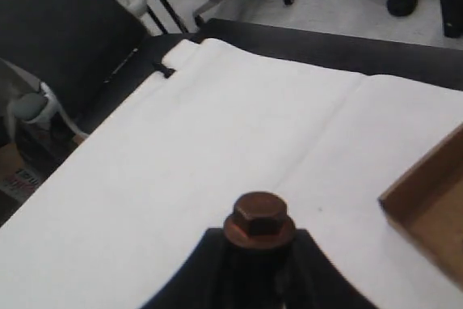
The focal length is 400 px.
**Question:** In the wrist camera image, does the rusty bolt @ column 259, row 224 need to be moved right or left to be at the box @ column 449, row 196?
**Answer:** right

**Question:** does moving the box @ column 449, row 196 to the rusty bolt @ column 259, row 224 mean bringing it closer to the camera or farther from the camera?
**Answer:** closer

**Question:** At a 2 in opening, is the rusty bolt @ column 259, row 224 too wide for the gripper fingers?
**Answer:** nope

